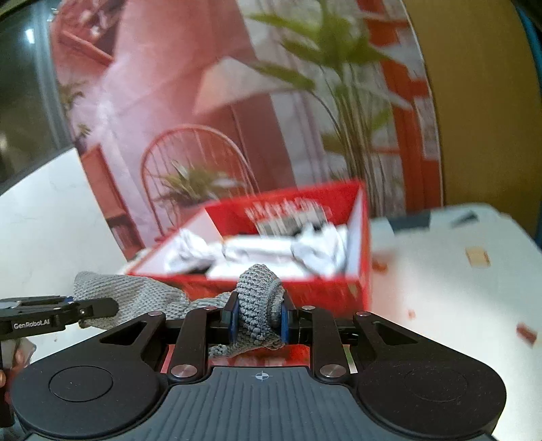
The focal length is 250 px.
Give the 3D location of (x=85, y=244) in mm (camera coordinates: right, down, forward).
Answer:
(-922, 39, 1129)

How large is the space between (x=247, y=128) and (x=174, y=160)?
0.879 feet

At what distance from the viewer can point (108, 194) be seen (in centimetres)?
92.3

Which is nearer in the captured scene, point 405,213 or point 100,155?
point 405,213

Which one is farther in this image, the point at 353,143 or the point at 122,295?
the point at 353,143

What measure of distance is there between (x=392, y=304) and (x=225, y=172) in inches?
22.65

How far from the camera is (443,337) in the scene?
0.723ft

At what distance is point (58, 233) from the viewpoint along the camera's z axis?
1018mm

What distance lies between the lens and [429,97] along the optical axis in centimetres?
43.0

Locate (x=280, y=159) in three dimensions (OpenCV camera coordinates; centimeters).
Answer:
(5.8, -20.4, 65.3)

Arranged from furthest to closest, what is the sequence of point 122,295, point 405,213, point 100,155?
point 100,155 > point 405,213 > point 122,295

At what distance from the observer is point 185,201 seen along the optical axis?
2.696 ft

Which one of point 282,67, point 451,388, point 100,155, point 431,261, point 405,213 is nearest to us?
point 451,388

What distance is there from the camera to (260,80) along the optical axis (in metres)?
0.554

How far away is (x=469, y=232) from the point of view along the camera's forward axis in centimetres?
35.5

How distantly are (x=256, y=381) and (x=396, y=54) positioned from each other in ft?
2.164

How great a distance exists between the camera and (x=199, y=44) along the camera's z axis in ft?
1.746

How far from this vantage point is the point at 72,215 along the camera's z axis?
41.75 inches

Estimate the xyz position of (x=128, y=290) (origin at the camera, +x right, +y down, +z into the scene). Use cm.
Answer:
(-14.5, 6.0, 25.5)

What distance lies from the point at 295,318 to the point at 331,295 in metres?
0.112

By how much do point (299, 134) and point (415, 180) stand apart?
0.320 metres

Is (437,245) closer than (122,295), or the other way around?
(122,295)
